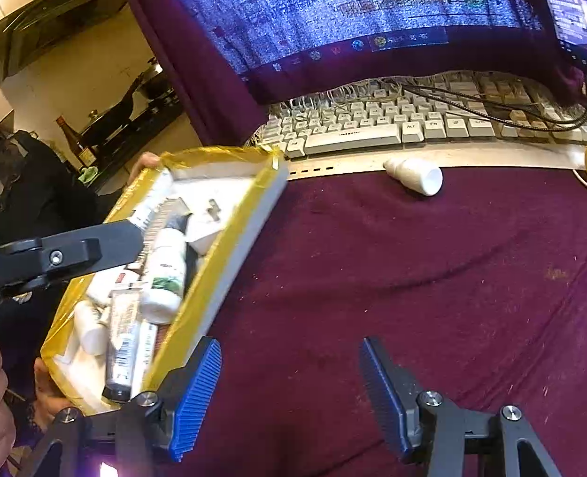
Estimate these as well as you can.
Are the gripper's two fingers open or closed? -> Open, with a gap between them
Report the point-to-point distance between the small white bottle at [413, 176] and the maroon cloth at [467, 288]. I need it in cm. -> 10.2 cm
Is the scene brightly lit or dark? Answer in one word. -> Bright
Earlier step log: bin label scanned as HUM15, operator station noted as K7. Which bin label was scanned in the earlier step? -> The bin label scanned was HUM15.
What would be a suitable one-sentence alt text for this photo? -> A robot gripper reaches over a cloth-covered table while a person holds a tray of assorted items nearby.
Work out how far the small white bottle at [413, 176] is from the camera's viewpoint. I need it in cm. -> 21.8 cm
